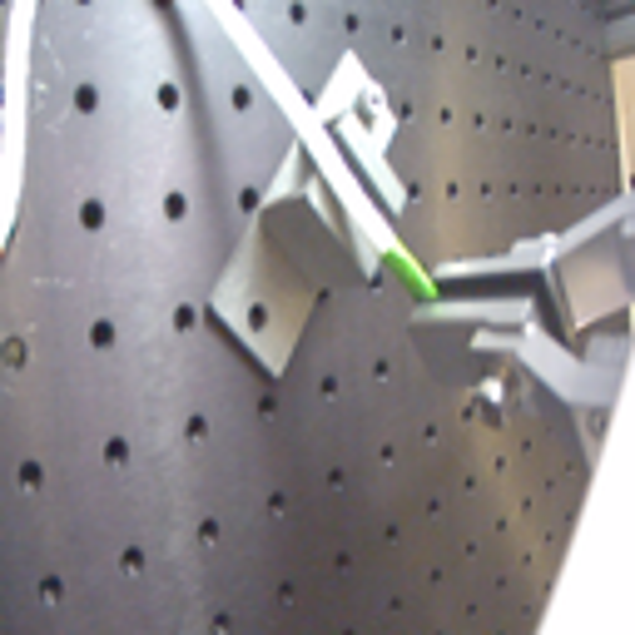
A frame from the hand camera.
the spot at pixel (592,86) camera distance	314 mm
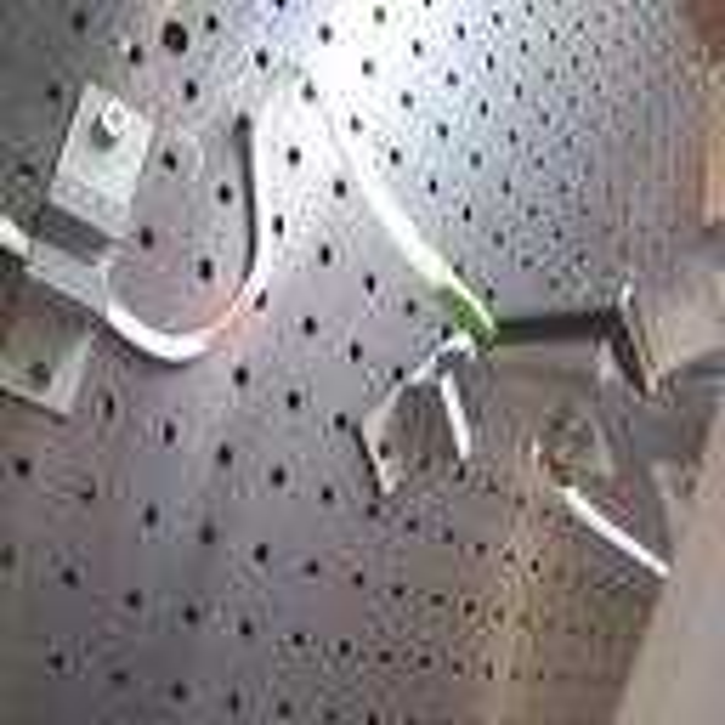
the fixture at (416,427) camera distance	280 mm
